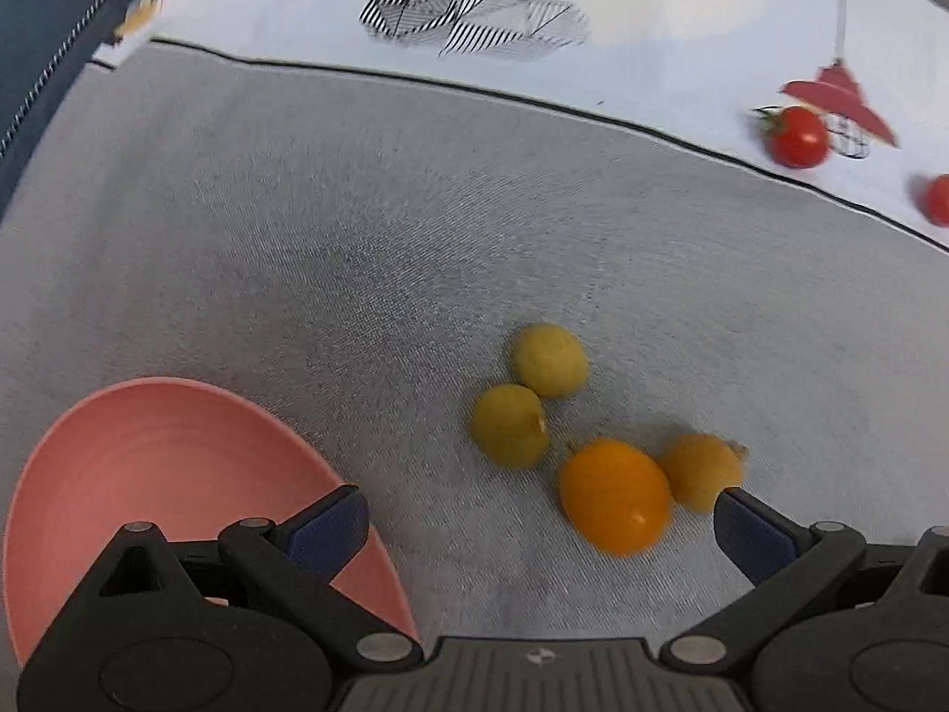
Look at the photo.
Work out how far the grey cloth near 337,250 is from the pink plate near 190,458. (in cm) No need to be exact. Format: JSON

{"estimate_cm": 10}

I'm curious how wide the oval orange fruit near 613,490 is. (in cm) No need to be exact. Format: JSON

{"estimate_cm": 4}

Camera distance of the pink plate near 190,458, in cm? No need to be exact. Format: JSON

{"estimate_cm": 17}

